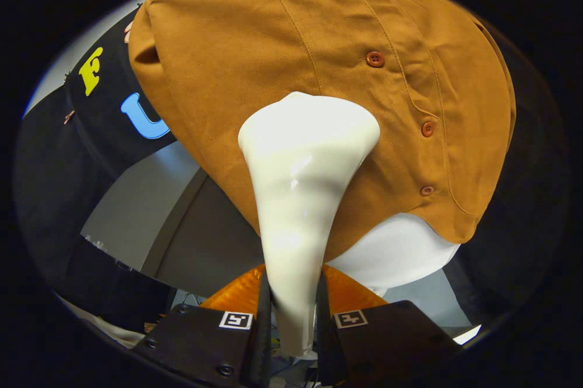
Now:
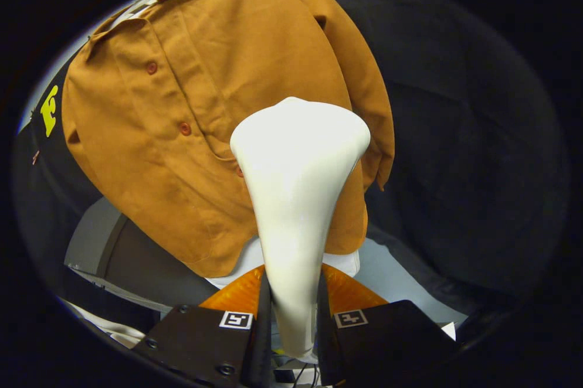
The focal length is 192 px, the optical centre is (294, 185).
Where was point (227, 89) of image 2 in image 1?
[432, 41]
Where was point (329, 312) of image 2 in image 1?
on the gripper
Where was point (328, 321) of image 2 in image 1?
on the gripper
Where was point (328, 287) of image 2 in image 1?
on the gripper
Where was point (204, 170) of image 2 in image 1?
[388, 118]
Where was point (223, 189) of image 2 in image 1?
[400, 147]
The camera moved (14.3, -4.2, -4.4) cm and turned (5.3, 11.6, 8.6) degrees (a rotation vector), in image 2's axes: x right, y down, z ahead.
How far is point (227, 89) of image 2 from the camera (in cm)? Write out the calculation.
Match in image 1: (432, 41)
Lens distortion: too large to triangulate
Depth by eye ~ 15.7 cm
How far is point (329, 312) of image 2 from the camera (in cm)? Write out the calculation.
Match in image 1: it moves with the camera, so can't triangulate
Depth by eye ~ 7.4 cm
